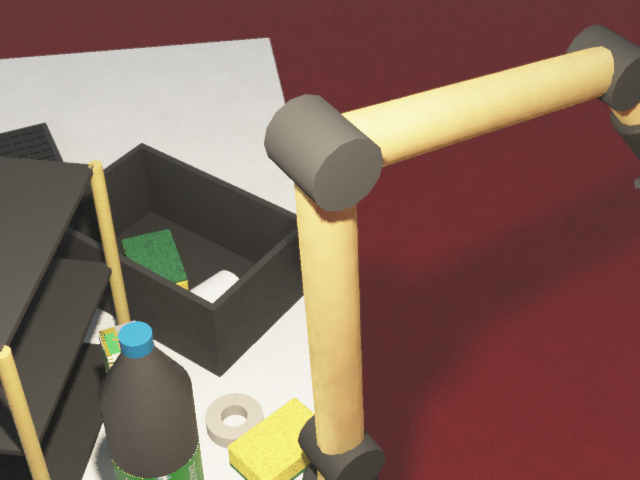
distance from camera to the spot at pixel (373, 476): 1.05 meters.
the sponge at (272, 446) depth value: 1.12 meters.
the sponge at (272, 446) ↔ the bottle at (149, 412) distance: 0.26 meters.
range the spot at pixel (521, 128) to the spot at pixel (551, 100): 2.00 meters.
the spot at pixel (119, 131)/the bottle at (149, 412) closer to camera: The bottle at (149, 412).
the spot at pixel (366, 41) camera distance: 3.25 meters.
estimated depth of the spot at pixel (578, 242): 2.51 meters.
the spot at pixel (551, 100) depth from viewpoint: 0.93 meters.
